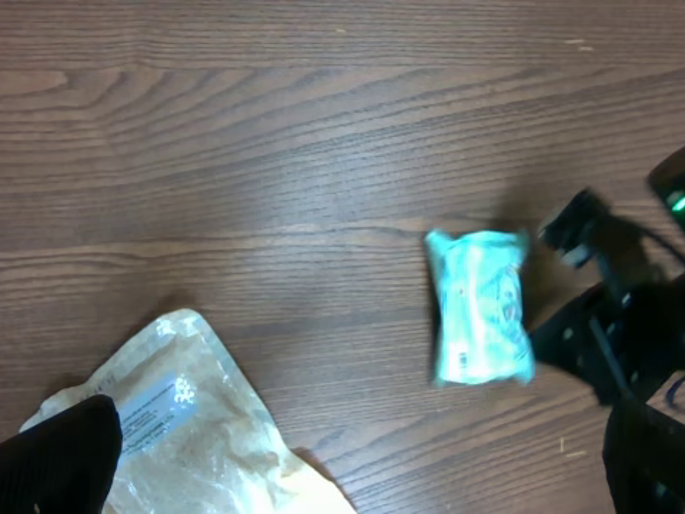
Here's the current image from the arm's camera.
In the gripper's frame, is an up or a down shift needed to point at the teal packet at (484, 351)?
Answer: down
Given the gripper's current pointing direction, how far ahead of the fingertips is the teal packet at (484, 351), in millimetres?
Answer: ~222 millimetres
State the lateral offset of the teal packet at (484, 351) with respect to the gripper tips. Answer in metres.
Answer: right 0.100 metres
